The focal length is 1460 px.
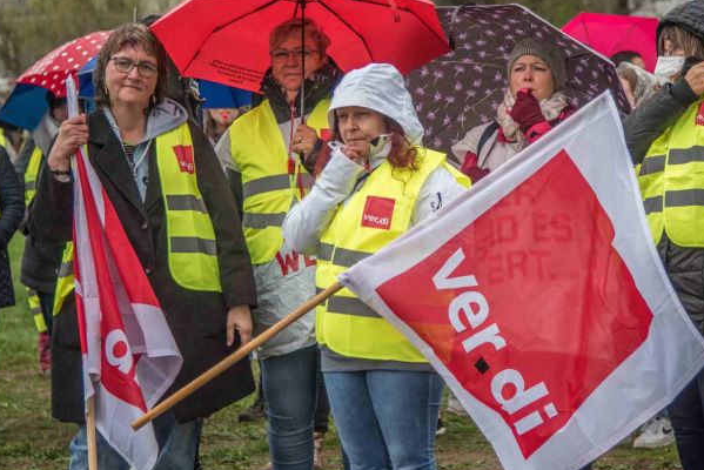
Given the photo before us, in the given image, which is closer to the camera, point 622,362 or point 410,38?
point 622,362

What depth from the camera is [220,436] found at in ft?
30.1

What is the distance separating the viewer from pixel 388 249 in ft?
16.1

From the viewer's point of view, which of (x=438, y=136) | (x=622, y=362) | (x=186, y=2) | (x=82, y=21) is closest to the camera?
(x=622, y=362)

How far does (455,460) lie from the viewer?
809 cm

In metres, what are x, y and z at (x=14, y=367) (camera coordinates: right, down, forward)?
(-2.91, 1.14, 12.74)

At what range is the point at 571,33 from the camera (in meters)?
10.7

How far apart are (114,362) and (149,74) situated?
1117mm

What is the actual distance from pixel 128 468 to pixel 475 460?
8.97 ft

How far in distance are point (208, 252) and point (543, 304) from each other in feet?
4.66

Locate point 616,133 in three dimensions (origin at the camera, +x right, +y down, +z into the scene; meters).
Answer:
(0.91, -0.35, 4.97)

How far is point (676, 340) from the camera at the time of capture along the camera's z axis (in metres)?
4.89

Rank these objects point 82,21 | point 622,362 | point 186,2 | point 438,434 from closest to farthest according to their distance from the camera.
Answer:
point 622,362 → point 186,2 → point 438,434 → point 82,21

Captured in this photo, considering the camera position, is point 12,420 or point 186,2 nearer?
point 186,2

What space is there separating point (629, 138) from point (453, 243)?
915 mm

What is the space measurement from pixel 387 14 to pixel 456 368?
1.92m

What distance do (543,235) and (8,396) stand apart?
7.08m

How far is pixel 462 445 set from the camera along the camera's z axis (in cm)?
850

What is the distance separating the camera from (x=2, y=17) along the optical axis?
4943 centimetres

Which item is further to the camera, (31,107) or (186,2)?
(31,107)

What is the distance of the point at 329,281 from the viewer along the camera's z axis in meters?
5.18

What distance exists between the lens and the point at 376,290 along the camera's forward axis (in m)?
4.90

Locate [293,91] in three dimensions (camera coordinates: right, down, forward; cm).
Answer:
(-24, -60, 607)
